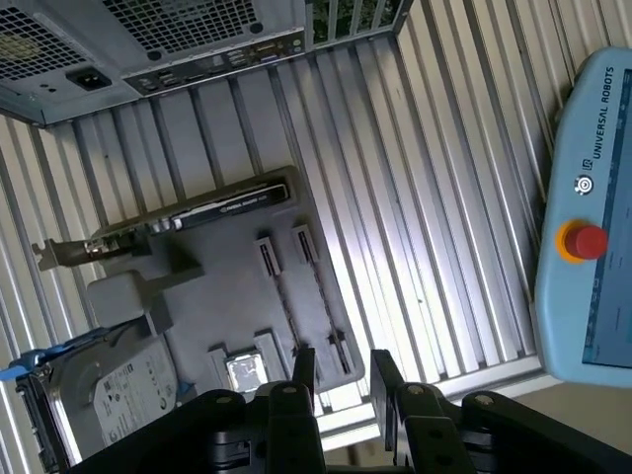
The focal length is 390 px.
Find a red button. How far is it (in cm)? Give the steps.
Location: (587, 241)
Opposite edges: (585, 224), (585, 259)
Size in pixels = 259 − 224 = 35 px
Real size ≈ 2.8 cm
Depth = focal length × real size ÷ size in pixels = 390 × 2.8 ÷ 35 = 31.2 cm
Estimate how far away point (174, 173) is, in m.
0.373
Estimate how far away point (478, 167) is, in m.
0.376
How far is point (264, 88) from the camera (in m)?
0.371
